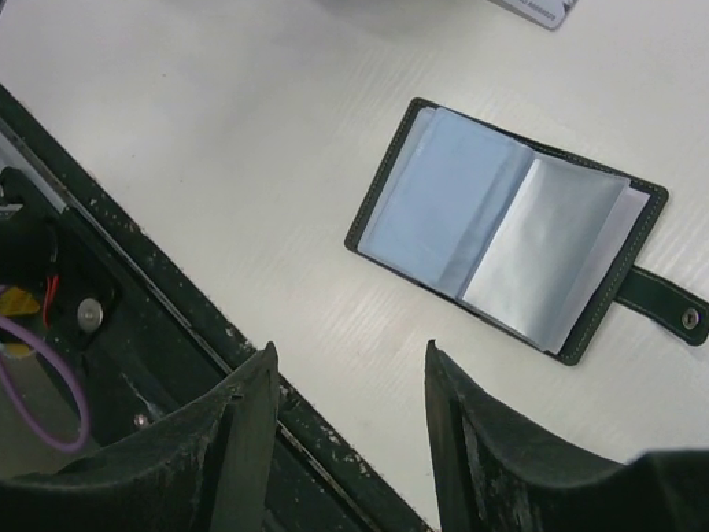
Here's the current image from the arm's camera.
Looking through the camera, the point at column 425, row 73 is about 342mm away.
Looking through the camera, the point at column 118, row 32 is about 478mm away.
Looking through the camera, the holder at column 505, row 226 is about 299mm away.
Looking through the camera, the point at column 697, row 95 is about 272mm away.
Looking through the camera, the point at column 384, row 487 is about 327mm away.
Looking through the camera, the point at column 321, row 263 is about 362mm away.
